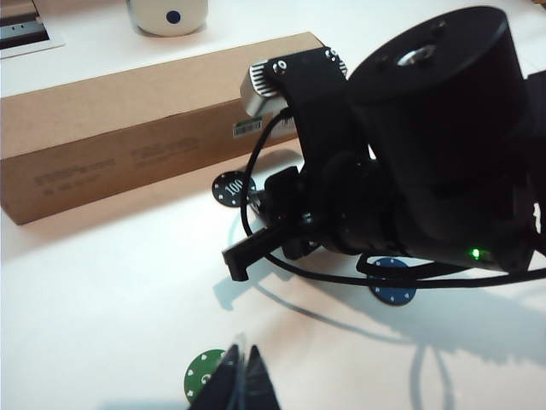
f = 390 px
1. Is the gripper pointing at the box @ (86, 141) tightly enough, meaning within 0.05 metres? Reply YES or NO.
NO
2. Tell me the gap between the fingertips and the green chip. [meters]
0.179 metres
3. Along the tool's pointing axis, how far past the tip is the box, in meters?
0.195 metres
